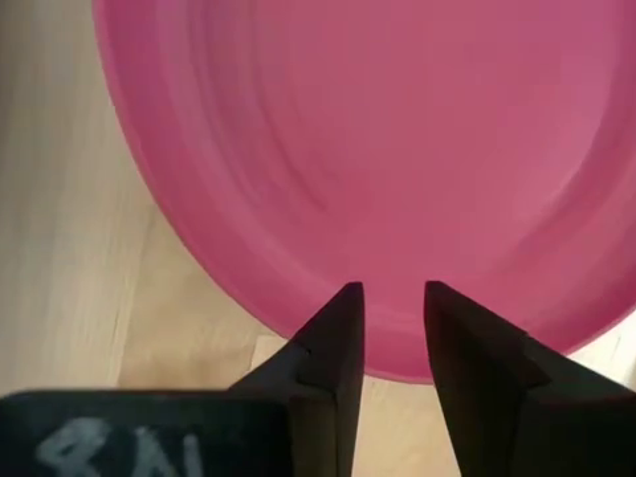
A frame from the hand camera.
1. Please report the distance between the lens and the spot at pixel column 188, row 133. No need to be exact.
Roughly 14 cm.
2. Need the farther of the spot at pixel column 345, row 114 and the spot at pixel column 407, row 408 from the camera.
The spot at pixel column 407, row 408.
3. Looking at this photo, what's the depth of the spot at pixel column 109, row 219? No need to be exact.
Roughly 15 cm.
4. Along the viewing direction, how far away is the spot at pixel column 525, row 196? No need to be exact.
Roughly 19 cm.
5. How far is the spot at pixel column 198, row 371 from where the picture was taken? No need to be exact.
Roughly 17 cm.
